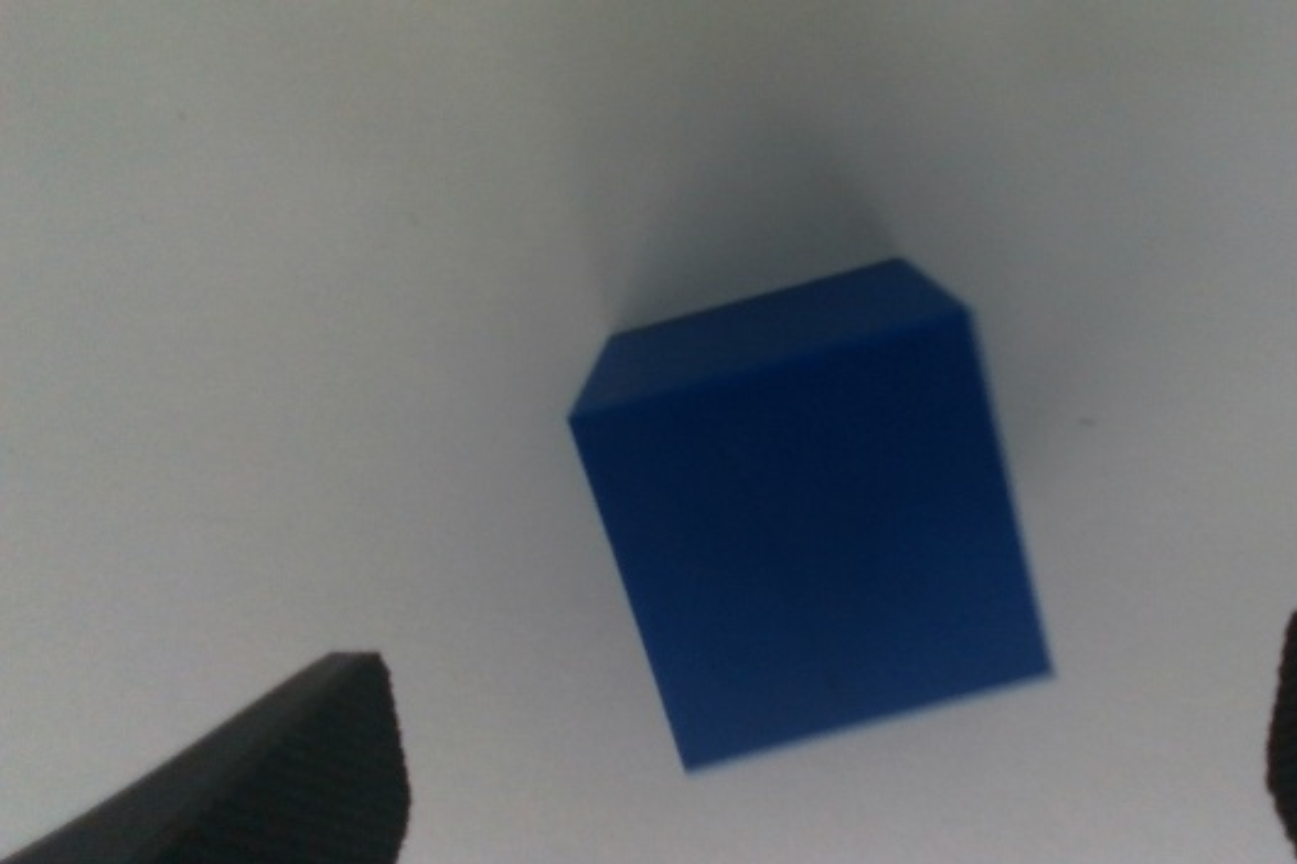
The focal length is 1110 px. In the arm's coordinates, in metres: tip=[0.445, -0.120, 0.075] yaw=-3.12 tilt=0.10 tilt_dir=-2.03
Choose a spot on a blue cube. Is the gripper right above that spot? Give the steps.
Blue cube: at (813, 535)
Going straight down, the gripper lands at: (817, 617)
Offset right in the picture ≈ 0.000 m
Offset up in the picture ≈ 0.011 m
Picture right, in the arm's axes = (cos(yaw), sin(yaw)) = (cos(-3.12), sin(-3.12)) = (-1.000, -0.022)
Picture up, in the arm's axes = (-sin(yaw), cos(yaw)) = (0.022, -1.000)
Move = offset right × picture right + offset up × picture up = 0.000 × (-1.000, -0.022) + 0.011 × (0.022, -1.000) = (0.000, -0.011) m
New position = tip + move = (0.445, -0.120) + (0.000, -0.011) = (0.445, -0.131) m
Distance to move = √(0.000² + (-0.011)²) = 0.011 m
Lined up (within 0.02 m)? 0.011 < 0.02, so yes
